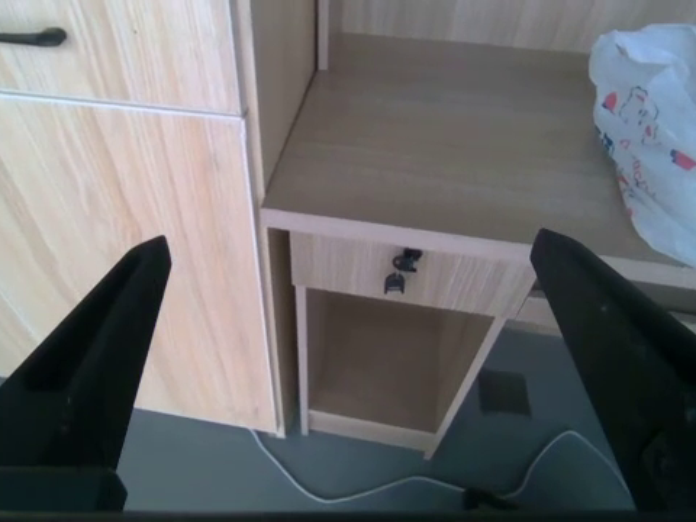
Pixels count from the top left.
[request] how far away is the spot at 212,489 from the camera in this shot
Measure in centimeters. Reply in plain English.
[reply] Somewhere near 95.7 centimeters.
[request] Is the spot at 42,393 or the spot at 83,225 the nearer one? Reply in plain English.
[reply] The closer one is the spot at 42,393.
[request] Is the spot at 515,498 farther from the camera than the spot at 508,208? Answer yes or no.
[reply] yes
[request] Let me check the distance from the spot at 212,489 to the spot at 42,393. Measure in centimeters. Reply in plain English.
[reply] 101.9 centimeters or so.
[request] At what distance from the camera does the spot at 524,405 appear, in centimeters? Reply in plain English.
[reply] Close to 112.9 centimeters.
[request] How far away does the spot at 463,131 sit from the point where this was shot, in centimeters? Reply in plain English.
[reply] Depth: 63.7 centimeters.
